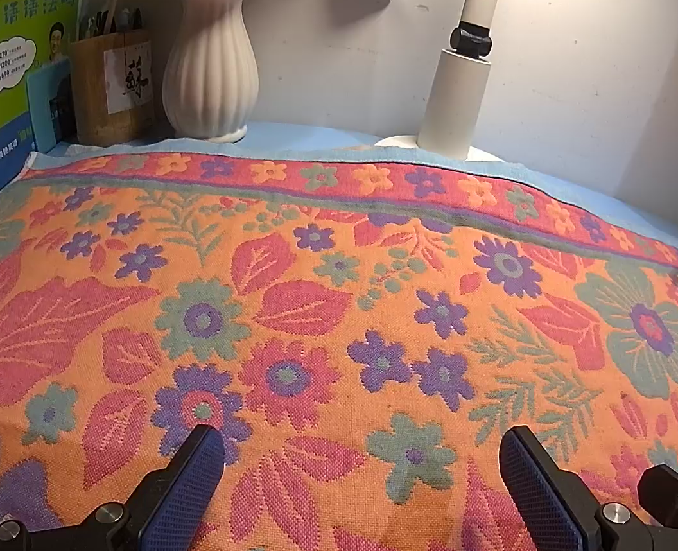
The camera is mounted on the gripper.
- Please estimate how far the surface at [118, 250] lies from the floral cloth seen at [329, 281].
- Roughly 12.3 centimetres.
- what is distance between the surface at [555, 134] and the surface at [202, 492]
- Roughly 47.4 centimetres.
- Estimate the true distance between the surface at [496, 201] and the surface at [81, 520].
- Roughly 29.9 centimetres.
- Which has the lower depth value, the floral cloth seen at [329, 281] or the surface at [81, 520]?
- The surface at [81, 520].
- Which of these two is further from the camera: the surface at [555, 134], the surface at [318, 298]?
- The surface at [555, 134].
